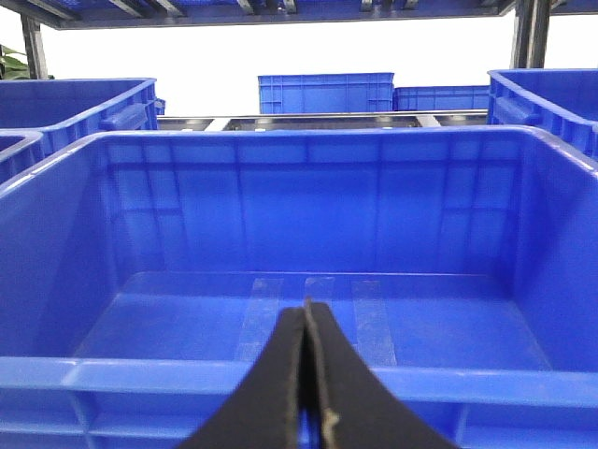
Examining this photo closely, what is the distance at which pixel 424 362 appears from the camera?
0.386 meters

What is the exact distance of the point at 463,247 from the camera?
0.478 m

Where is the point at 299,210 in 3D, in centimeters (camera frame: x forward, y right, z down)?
(47.1, 0.3, -0.3)

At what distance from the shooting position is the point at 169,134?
450 mm

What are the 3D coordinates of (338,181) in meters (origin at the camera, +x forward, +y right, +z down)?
(0.454, 0.042, -0.032)

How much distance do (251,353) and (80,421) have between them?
23.0cm

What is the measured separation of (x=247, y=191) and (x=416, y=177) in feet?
0.551

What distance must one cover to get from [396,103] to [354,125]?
754mm

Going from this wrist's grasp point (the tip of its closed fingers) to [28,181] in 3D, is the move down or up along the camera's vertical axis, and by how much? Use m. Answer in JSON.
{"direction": "up", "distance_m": 0.056}

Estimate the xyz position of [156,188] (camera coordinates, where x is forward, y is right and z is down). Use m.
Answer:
(0.472, -0.143, -0.026)

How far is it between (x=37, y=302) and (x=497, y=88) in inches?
25.07

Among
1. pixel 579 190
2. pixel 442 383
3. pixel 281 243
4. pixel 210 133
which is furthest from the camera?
pixel 281 243

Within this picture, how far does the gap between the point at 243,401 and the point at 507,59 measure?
7.329 feet

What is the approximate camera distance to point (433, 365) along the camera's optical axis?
38.2cm

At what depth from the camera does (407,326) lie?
1.395 feet

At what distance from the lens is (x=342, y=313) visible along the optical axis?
1.459 feet

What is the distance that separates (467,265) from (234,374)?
37.9cm

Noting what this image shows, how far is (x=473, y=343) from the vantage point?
0.403m

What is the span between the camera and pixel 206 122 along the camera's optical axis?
3.693ft

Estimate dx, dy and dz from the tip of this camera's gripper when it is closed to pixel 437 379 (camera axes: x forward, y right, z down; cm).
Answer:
(4.7, 4.7, 2.6)

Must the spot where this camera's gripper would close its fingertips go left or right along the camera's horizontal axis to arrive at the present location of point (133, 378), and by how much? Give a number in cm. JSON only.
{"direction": "left", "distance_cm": 6.2}

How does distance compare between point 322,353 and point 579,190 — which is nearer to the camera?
point 322,353

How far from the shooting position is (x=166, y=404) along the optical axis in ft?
0.600

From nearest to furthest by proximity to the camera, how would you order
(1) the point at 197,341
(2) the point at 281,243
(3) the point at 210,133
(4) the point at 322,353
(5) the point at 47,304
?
1. (4) the point at 322,353
2. (5) the point at 47,304
3. (1) the point at 197,341
4. (3) the point at 210,133
5. (2) the point at 281,243

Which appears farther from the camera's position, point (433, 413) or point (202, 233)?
point (202, 233)

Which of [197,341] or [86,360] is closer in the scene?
[86,360]

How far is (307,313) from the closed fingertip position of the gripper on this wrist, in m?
0.014
